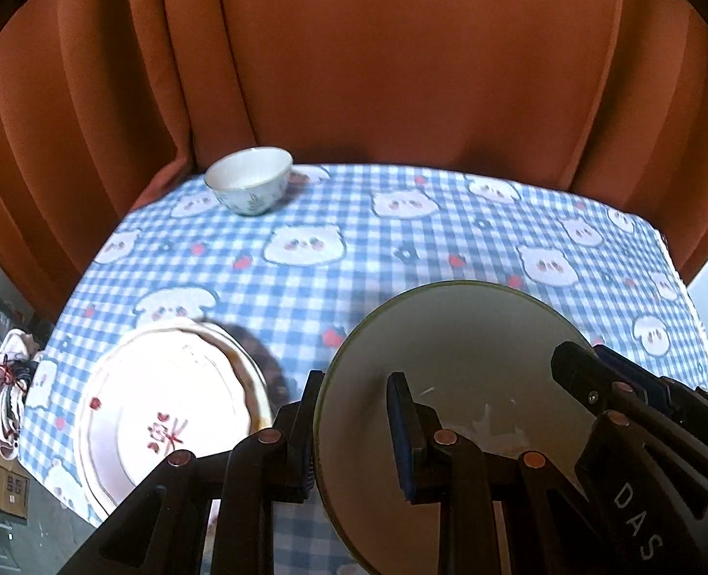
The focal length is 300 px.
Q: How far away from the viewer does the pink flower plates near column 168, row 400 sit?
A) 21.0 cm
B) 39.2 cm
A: A
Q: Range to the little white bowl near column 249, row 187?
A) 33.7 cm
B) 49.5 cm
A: A
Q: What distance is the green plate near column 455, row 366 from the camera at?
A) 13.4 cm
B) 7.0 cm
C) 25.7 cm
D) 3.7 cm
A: A
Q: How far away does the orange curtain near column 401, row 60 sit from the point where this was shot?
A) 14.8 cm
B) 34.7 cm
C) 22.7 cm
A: B
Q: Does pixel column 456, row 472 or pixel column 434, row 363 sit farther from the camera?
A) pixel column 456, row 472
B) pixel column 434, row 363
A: B
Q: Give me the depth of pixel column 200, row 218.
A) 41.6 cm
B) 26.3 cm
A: A
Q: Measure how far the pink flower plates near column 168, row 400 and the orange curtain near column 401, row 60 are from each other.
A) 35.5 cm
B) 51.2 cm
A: B
